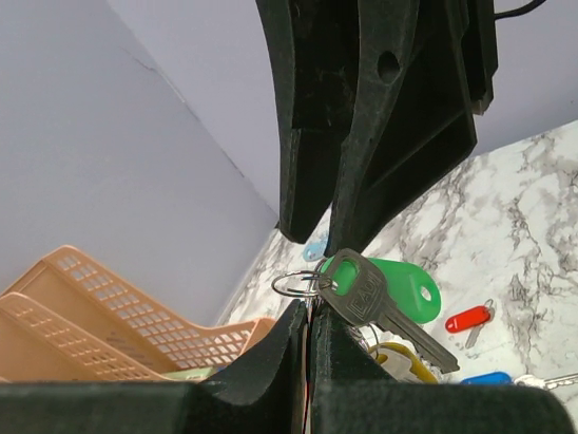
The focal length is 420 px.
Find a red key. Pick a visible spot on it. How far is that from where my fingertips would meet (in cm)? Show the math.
Where the fingertips would meet: at (313, 310), depth ≈ 14.9 cm
Red key: at (474, 317), depth ≈ 43.0 cm
Forward = object depth - fingertip depth = 43.0 - 14.9 = 28.1 cm
Right of the fingertips ≈ 15.3 cm
Down from the fingertips ≈ 4.2 cm
Distance = sqrt(forward^2 + right^2 + down^2) = sqrt(28.1^2 + 15.3^2 + 4.2^2) = 32.3 cm
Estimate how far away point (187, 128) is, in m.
0.814
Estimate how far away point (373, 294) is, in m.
0.124
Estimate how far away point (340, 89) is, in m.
0.172
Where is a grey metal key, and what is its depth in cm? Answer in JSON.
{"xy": [366, 303], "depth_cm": 12.2}
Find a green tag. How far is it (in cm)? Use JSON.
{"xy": [412, 289], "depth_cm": 13.6}
